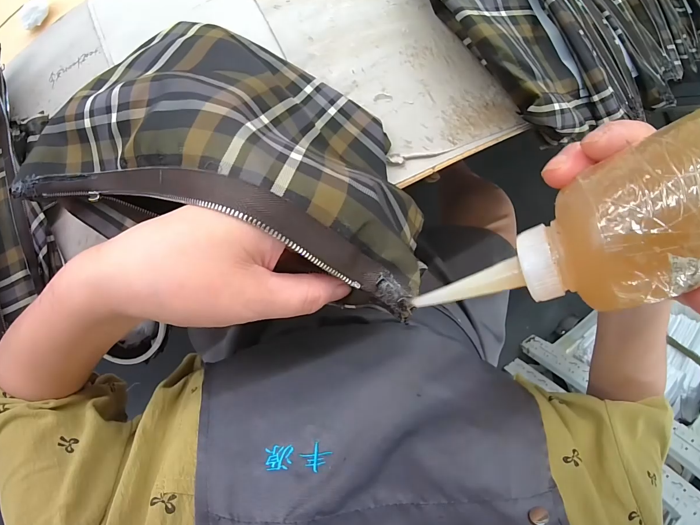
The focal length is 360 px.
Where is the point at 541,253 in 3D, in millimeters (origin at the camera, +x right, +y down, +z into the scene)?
(75, -4, 126)

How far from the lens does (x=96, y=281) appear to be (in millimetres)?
130

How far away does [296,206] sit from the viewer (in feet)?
0.494

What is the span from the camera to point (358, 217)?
0.549 ft

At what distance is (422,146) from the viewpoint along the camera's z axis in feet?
1.068

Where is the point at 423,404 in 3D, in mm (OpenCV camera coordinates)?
(52, 96, 228)

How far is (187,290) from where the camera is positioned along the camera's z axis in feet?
0.440

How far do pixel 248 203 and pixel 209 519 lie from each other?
16.2cm

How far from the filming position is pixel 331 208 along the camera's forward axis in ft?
0.525

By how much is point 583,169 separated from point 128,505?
0.276 meters

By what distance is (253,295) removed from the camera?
0.147m

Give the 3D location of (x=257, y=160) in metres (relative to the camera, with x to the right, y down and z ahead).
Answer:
(-0.041, -0.046, 0.151)

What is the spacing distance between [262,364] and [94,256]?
0.143 meters

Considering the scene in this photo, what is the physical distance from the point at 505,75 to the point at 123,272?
0.325 metres

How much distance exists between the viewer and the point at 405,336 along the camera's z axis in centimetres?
25.6

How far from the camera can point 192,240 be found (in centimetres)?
13.5
